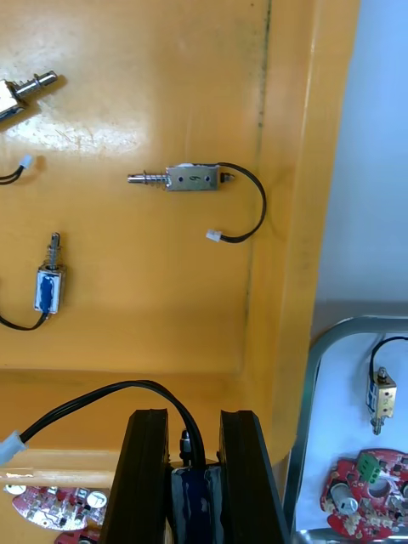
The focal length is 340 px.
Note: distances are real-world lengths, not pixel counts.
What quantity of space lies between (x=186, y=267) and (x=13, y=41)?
0.529 feet

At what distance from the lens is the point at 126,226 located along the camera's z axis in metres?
0.21

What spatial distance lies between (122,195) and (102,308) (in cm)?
8.1

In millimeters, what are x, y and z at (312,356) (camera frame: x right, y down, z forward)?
(74, 59, 211)

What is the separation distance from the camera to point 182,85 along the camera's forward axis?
0.617ft

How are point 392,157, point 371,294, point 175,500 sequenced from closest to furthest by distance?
point 175,500 < point 392,157 < point 371,294

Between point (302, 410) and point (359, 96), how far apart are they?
7.81 inches

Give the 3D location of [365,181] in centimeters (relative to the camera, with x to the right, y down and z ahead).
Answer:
(10.6, -5.1, 20.7)

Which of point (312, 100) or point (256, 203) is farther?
point (256, 203)

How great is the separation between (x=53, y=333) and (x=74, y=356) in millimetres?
23

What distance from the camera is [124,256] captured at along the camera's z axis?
0.723 ft

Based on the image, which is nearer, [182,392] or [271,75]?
[271,75]

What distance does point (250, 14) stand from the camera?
0.18 meters

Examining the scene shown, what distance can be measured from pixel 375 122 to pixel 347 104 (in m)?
0.02

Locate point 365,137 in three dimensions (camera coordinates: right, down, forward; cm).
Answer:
(10.2, -7.6, 19.8)

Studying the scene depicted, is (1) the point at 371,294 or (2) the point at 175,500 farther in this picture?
(1) the point at 371,294

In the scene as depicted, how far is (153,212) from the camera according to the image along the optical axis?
0.692 ft

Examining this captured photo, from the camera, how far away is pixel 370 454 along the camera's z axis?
0.885 ft

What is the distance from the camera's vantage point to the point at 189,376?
24.9 centimetres

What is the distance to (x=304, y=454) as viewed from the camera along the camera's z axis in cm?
26.5

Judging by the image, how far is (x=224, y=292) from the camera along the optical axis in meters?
0.23

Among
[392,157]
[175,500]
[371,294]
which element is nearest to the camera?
[175,500]

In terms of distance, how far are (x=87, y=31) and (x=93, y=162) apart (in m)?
0.07
